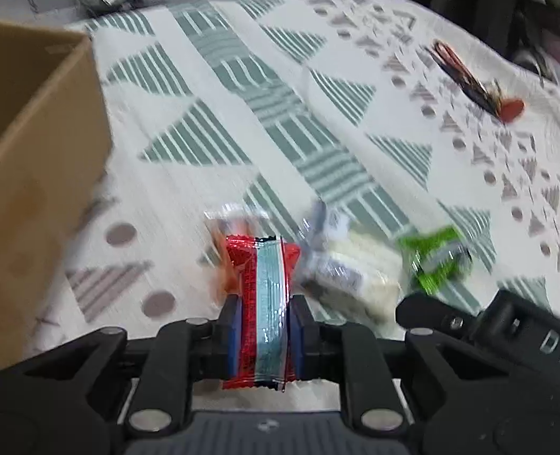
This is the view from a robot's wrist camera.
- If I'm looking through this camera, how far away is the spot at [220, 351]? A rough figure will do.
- I'd estimate 98 mm.
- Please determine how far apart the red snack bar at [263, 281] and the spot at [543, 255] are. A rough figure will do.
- Roughly 307 mm.
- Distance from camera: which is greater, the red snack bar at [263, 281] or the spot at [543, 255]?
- The more distant is the spot at [543, 255].
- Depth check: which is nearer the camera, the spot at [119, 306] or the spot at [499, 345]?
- The closer one is the spot at [499, 345].
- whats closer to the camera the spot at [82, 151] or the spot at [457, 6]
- The spot at [82, 151], I think.
